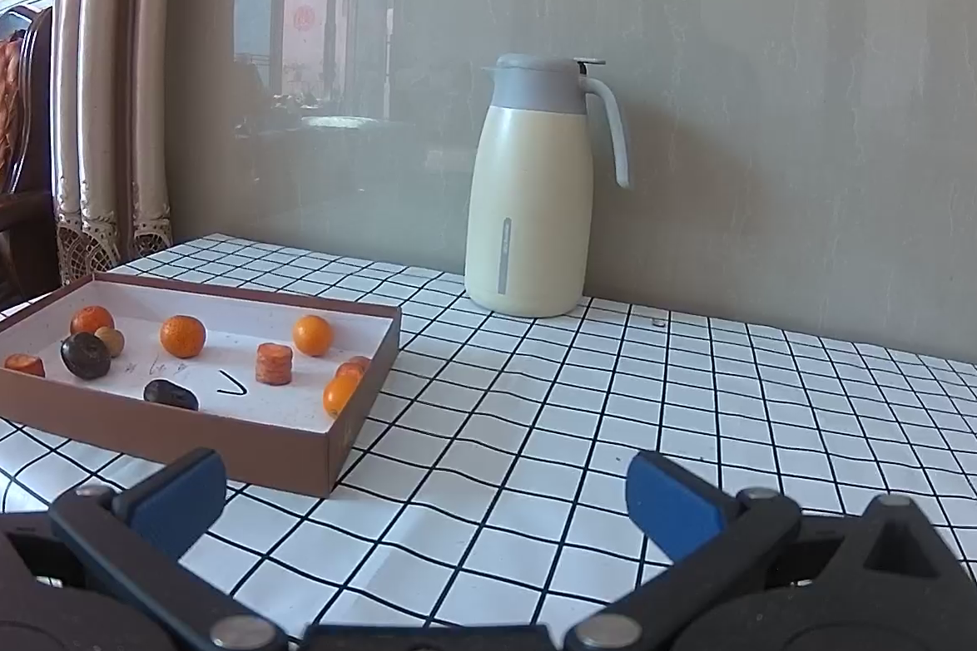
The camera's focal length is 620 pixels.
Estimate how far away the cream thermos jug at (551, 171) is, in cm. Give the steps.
Actual size: about 26.6 cm
Endpoints: (533, 316), (566, 59)
Size in pixels = sqrt((566 - 533)^2 + (316 - 59)^2) = 259 px
Distance = focal length * actual size / size in pixels = 620 * 26.6 / 259 = 63.7 cm
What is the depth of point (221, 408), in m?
0.44
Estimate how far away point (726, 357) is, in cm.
56.7
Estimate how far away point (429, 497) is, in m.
0.36
